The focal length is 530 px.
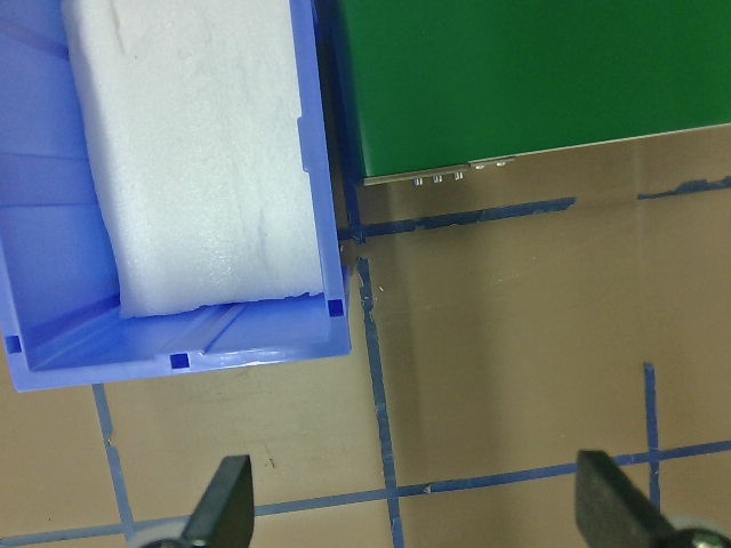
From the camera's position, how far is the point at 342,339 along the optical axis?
314 millimetres

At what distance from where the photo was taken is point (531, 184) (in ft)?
1.449

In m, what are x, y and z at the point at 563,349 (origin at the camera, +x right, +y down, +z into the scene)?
(0.171, 0.065, 0.465)

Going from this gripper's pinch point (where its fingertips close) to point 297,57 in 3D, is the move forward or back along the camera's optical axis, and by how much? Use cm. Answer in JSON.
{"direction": "forward", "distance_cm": 12.9}

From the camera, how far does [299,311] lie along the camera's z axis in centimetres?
38.6

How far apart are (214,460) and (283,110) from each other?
12.08 inches

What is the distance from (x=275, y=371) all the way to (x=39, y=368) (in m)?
0.186

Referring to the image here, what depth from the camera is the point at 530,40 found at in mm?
351

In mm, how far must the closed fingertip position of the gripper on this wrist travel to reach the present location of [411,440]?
327

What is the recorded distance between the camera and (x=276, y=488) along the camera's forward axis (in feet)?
1.563

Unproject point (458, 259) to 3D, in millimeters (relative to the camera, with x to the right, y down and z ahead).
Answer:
(76, -14, 449)

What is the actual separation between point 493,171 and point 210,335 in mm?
259

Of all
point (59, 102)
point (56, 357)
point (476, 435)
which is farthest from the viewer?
point (476, 435)

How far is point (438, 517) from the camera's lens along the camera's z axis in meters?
0.486

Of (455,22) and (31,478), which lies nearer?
(455,22)

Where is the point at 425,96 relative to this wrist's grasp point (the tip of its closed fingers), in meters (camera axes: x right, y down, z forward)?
(0.026, -0.178, 0.194)

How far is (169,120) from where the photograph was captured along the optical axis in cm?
39.2

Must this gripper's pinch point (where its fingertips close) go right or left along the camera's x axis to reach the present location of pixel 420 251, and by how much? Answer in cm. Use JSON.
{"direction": "right", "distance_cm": 3.2}

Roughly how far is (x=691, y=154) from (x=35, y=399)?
596mm

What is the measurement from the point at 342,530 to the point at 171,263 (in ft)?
0.935

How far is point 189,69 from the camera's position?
387mm

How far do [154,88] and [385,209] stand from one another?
0.197 meters

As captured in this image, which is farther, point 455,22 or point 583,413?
point 583,413

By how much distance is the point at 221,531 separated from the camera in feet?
0.382

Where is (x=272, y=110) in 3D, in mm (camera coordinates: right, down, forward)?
(-71, -123, 394)

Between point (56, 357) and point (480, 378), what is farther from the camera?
point (480, 378)

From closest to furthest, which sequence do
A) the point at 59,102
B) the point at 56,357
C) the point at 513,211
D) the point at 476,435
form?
1. the point at 56,357
2. the point at 59,102
3. the point at 513,211
4. the point at 476,435
